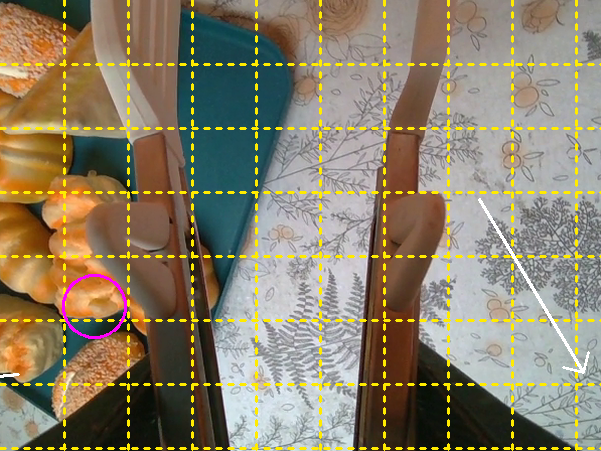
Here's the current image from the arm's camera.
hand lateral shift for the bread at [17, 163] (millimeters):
196 to the left
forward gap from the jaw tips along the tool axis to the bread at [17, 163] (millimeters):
204
